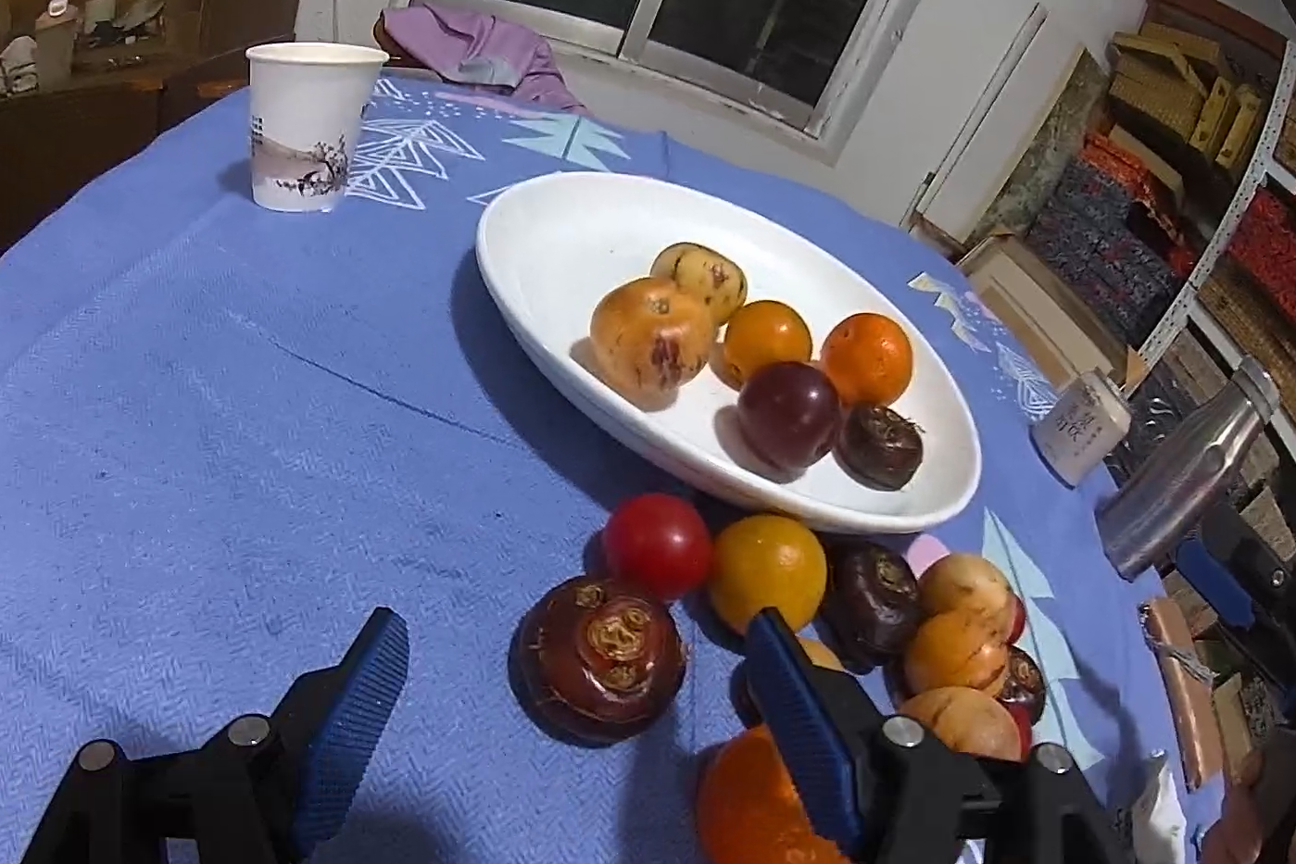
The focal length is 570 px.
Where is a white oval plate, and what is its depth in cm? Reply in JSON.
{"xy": [575, 233], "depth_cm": 27.7}
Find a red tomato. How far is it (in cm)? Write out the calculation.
Position in the image: (658, 546)
Edge pixels: (608, 518), (710, 569)
Apparent size = √((710 − 608)² + (569 − 518)²) = 114 px
Actual size ≈ 3.1 cm
Depth = focal length × actual size / apparent size = 570 × 3.1 / 114 = 15.5 cm
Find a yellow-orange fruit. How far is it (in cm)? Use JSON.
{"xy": [766, 571], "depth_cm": 14.7}
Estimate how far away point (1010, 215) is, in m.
1.200
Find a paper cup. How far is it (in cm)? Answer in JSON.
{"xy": [314, 126], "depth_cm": 21.2}
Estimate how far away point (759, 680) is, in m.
0.104
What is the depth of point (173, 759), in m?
0.063
